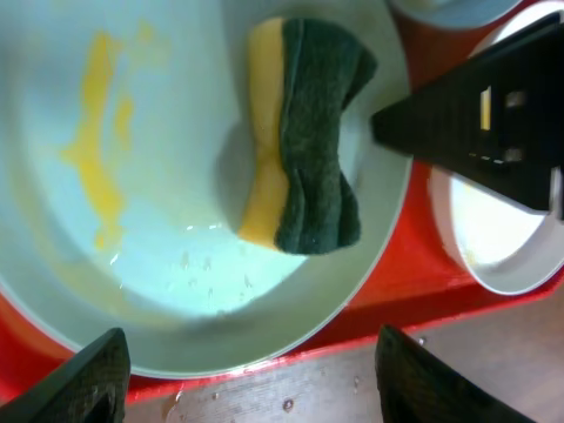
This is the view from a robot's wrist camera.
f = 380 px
(1) In the wrist view, how should the gripper be shifted to sit in line with the sponge at pixel [313, 66]? Measure in m. Round it. Reply in plain English.
Solution: Roughly 0.02m right and 0.06m up.
(2) Which way is the white plate at pixel [98, 182] from the fingertips, left or right, and how far? Measure in m. Round it. Reply in plain English.
Solution: From here, 0.06m left.
(3) Which one, up or down in the camera frame, makes the tool point straight at the white plate at pixel [98, 182]? Reply in plain English.
Solution: Direction: up.
(4) how far in front of the tool tip is the white plate at pixel [98, 182], along the approach
Measure in m. Round it. Reply in plain English.
Solution: 0.07m ahead.
